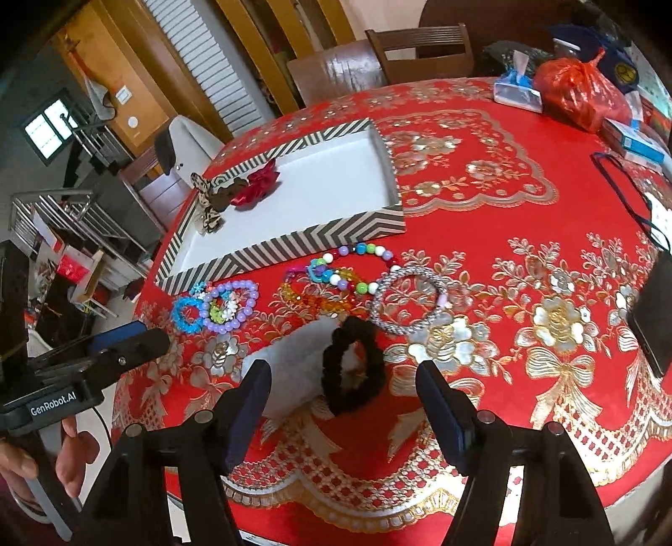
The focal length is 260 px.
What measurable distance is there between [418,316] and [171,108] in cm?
128.8

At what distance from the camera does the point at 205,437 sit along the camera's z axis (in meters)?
0.07

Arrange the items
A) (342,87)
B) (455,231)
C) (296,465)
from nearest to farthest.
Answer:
(296,465), (455,231), (342,87)

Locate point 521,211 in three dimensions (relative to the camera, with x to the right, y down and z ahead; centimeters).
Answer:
(18.6, -8.8, 20.5)

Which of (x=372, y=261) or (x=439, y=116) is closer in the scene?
(x=372, y=261)

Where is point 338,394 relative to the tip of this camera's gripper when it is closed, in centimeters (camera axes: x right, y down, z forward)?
(-0.1, 2.8, 3.6)

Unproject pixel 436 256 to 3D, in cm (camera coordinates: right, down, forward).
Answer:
(8.5, -3.6, 21.3)

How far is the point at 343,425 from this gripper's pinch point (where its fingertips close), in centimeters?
6.9

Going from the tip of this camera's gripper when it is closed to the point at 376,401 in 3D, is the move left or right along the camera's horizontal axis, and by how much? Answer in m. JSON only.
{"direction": "right", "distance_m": 0.026}

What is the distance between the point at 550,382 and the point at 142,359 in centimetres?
27.3

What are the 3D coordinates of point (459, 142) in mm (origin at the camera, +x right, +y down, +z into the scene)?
(170, -218, 287)

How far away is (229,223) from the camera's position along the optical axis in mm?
349

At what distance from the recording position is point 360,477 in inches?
5.81

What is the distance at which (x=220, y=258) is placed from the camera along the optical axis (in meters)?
0.25

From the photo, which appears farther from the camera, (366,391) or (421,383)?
(366,391)

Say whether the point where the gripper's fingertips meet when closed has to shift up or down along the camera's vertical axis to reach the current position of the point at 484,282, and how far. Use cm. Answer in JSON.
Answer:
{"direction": "up", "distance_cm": 4.9}

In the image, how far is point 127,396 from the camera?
0.854ft

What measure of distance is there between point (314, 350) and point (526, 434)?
13.6 cm

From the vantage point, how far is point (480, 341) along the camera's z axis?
0.17 m

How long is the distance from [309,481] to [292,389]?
7.4 cm

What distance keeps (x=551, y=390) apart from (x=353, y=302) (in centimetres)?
17.7

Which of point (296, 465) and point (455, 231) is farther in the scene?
point (455, 231)

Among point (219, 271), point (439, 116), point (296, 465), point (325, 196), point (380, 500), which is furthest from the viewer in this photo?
point (439, 116)

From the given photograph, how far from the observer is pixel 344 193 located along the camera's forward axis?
0.958 feet

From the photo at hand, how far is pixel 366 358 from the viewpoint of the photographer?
0.612 ft

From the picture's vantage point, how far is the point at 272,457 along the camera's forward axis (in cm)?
17.2

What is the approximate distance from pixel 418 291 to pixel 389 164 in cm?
15.0
